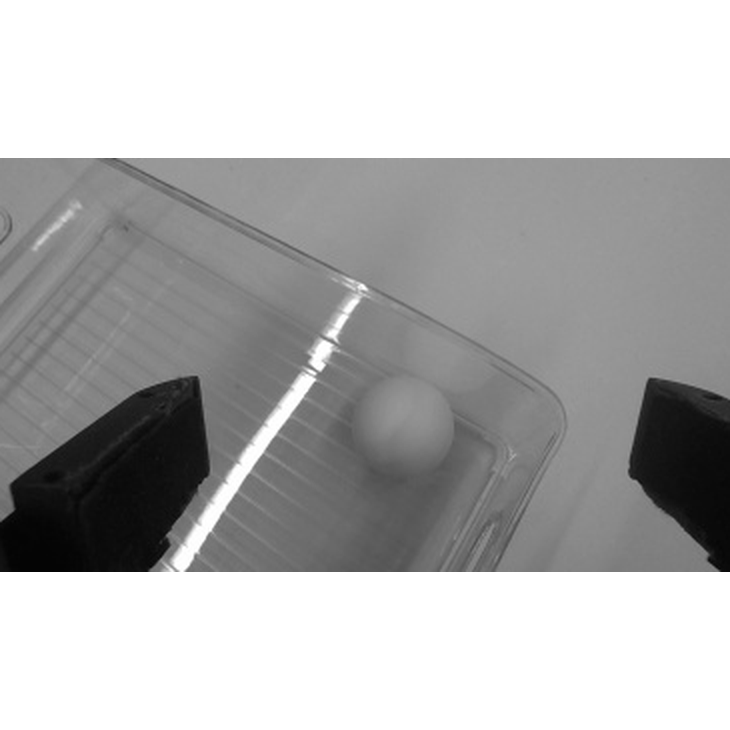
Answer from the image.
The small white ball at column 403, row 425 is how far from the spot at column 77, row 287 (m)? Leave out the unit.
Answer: 0.207
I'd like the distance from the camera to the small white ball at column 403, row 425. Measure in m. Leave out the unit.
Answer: 0.175
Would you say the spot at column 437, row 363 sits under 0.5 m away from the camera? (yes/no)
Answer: Yes
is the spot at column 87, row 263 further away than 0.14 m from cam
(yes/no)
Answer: Yes
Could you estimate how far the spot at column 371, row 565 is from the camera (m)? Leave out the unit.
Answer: 0.188
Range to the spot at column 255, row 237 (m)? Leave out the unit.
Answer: 0.246
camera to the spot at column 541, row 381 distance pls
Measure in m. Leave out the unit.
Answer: 0.203
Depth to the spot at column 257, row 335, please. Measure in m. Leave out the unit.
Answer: 0.228
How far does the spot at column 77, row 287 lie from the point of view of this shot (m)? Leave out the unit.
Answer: 0.252
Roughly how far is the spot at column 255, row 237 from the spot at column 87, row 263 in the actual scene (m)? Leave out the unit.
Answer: 0.101
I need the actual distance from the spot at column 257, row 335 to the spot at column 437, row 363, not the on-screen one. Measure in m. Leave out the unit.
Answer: 0.094
